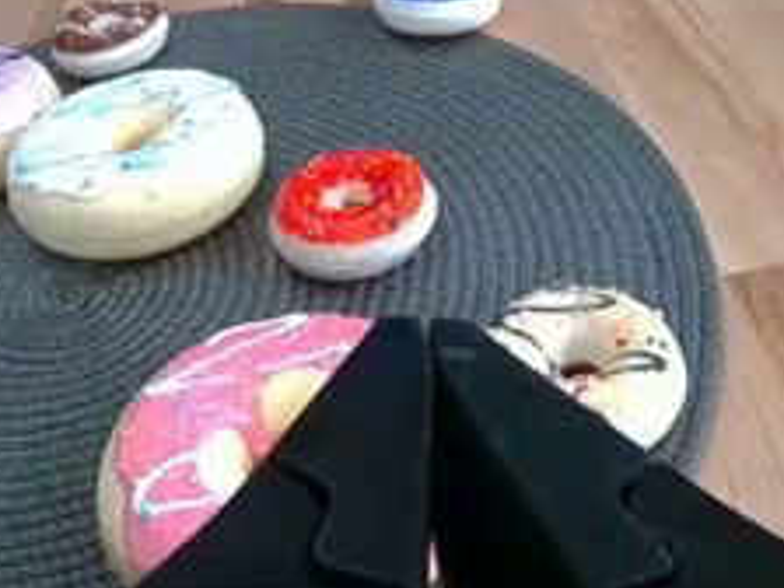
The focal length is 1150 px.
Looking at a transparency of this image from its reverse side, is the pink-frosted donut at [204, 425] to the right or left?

right

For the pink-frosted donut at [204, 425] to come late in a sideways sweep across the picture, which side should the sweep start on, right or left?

right

